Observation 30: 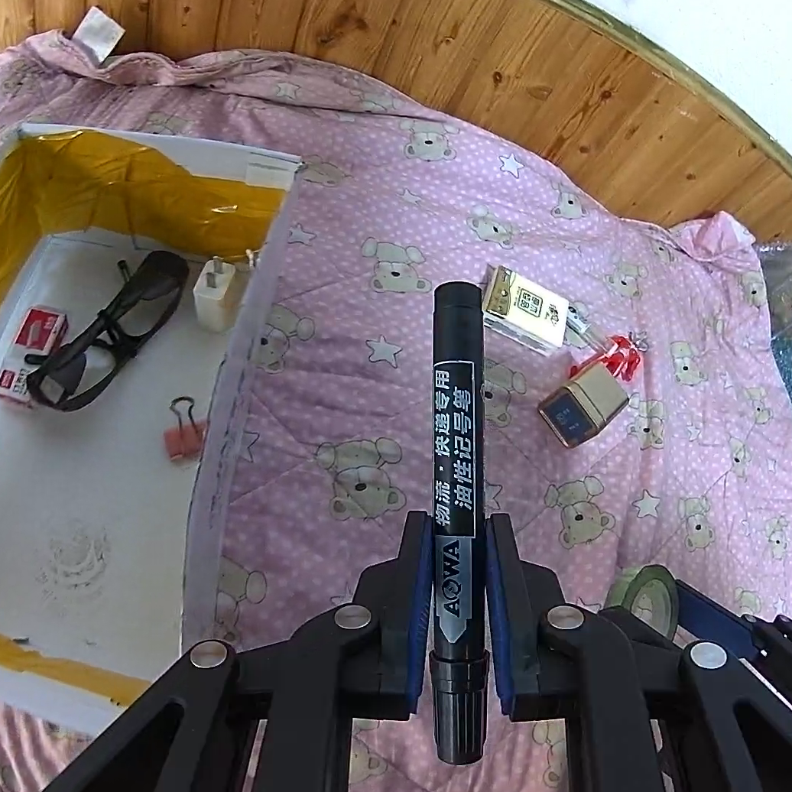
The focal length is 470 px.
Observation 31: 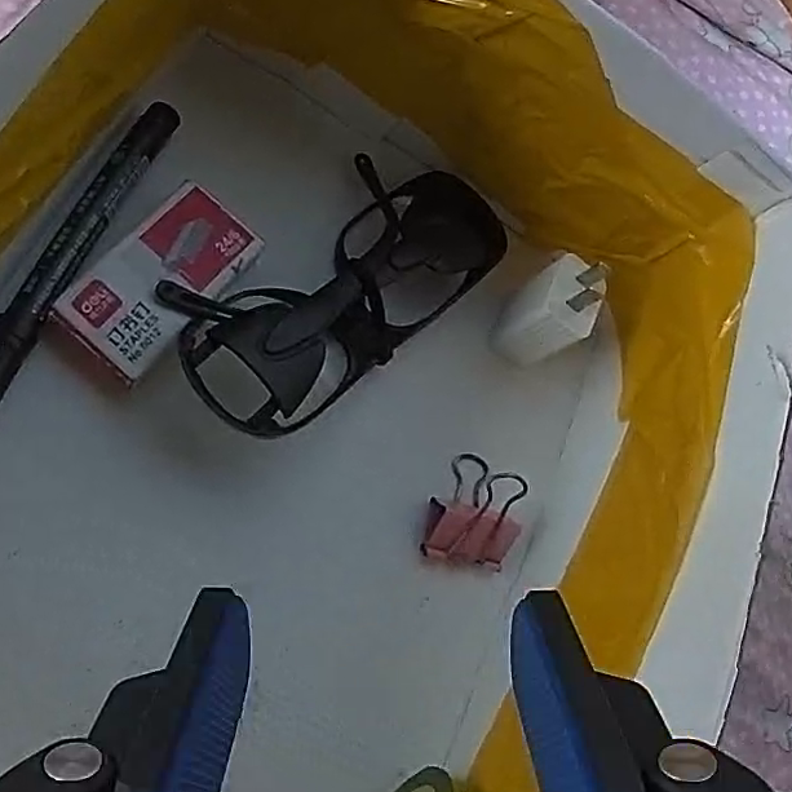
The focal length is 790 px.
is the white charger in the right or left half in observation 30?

left

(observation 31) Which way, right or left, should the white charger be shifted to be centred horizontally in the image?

left

